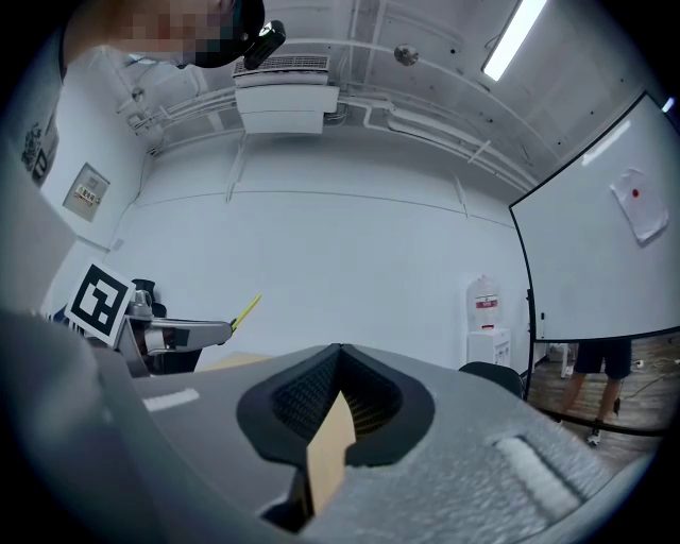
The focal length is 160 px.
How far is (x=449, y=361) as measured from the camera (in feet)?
3.544

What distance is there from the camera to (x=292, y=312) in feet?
3.506

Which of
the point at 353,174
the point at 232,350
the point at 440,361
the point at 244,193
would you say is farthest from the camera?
the point at 353,174

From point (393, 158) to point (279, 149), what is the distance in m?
1.251

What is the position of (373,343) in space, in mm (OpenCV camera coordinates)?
(224, 536, 1073)

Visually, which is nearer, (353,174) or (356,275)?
(356,275)

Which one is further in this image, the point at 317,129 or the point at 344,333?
the point at 317,129

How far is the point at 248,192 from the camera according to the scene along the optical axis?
1259 millimetres

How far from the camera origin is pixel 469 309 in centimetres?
117.3

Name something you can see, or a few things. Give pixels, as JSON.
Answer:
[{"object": "knife", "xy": [247, 310]}]

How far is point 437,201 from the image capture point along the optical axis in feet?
4.800

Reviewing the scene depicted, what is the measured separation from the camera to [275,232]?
1.195 meters

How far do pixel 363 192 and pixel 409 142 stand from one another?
1200 millimetres

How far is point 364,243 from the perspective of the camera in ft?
4.099

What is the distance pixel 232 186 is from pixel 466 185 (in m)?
2.673

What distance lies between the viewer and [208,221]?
3.777 ft

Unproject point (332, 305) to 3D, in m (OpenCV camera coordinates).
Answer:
(-0.070, 0.260, 1.110)

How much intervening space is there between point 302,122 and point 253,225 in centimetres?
108.9
